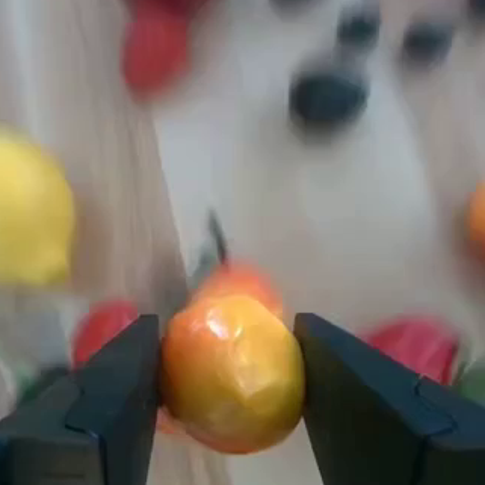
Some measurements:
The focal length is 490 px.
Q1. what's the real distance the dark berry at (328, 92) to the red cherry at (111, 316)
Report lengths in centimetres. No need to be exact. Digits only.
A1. 10

